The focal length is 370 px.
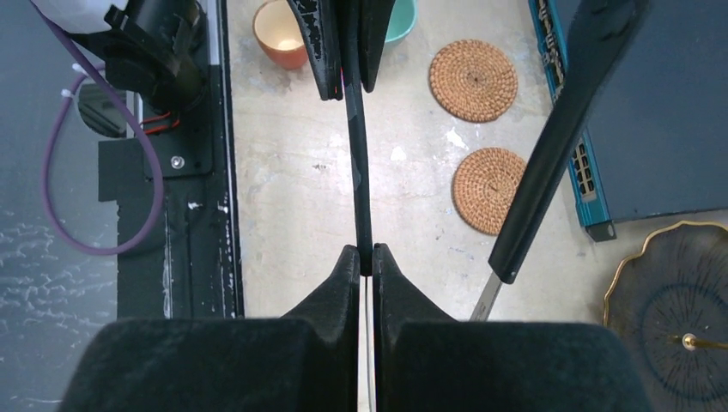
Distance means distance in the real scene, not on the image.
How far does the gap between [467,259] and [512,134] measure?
160 millimetres

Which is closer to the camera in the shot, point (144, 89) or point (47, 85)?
point (144, 89)

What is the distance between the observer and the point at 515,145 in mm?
434

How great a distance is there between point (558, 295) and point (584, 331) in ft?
1.370

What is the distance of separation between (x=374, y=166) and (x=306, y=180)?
0.252 ft

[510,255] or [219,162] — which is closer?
[510,255]

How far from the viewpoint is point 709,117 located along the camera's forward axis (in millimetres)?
413

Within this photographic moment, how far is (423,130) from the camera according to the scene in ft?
1.404

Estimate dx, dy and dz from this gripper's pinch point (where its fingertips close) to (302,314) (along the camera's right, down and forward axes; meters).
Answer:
(-0.013, 0.006, -0.071)

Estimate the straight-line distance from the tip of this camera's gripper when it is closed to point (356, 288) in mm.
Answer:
53

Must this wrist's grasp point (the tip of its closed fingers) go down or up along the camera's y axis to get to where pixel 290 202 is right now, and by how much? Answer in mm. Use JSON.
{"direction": "up", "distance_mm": 25}

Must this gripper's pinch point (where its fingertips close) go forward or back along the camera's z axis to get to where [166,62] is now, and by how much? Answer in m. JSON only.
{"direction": "forward", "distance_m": 0.150}

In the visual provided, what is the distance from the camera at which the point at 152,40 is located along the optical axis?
0.281m

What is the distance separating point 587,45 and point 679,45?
1.414ft

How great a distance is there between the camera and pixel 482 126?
43.5 centimetres

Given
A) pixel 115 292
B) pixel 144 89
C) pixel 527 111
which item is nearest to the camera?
pixel 144 89

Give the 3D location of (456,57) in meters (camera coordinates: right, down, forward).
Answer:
(0.102, -0.186, 0.445)

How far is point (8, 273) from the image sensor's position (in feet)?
1.168

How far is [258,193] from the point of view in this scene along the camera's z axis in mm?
399

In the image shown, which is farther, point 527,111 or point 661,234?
point 527,111

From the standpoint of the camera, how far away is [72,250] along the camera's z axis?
36.5 centimetres

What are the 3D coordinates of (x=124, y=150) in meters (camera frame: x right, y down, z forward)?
(-0.258, -0.065, 0.387)

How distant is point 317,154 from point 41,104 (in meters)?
0.297

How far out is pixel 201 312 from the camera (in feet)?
1.200

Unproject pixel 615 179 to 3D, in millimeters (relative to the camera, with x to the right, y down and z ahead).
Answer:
(257, -34, 388)

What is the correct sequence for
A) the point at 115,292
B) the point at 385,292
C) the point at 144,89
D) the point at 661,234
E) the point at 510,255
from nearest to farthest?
the point at 385,292 → the point at 510,255 → the point at 144,89 → the point at 115,292 → the point at 661,234

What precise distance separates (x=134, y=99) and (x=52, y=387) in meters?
0.291
